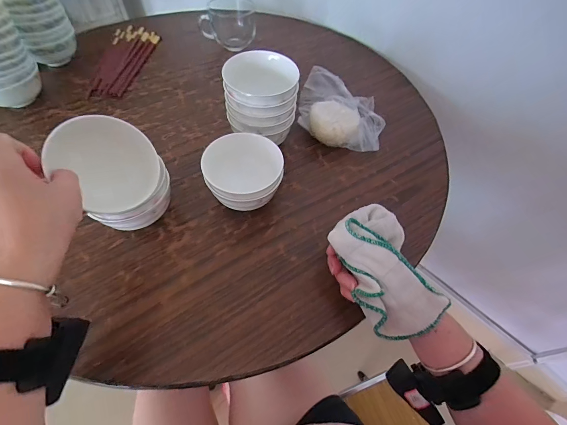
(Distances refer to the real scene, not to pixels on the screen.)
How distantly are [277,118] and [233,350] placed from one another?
30.9 cm

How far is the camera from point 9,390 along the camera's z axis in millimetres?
203

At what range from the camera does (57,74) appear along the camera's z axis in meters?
0.599

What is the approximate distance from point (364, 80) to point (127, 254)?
1.889 ft

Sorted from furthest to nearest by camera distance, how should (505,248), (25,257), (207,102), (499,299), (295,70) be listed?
(499,299) → (505,248) → (207,102) → (295,70) → (25,257)

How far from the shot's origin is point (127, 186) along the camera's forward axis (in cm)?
33.2

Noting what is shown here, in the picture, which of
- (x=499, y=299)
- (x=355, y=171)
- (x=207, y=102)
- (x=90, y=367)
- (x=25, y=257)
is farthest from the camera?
(x=499, y=299)

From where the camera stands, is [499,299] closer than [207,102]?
No

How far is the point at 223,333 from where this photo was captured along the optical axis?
0.334 m

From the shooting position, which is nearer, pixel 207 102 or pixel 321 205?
pixel 321 205

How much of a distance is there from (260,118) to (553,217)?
62.1 cm

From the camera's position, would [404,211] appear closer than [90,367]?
No

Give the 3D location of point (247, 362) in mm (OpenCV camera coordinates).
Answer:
(-40, 166, 318)

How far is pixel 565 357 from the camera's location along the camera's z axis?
85.3 cm

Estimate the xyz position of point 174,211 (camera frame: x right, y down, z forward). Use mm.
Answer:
(-157, -1, 414)

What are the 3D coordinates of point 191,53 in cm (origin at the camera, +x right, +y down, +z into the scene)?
(-20.8, -36.1, 65.4)

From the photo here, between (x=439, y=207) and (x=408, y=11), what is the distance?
1.528 feet

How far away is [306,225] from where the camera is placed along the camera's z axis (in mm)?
417

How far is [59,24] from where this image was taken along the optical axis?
0.551 metres

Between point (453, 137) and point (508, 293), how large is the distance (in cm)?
50.5

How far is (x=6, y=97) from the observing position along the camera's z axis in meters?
0.500

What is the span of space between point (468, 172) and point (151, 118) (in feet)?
2.402

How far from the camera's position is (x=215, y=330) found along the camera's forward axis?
33.5 centimetres
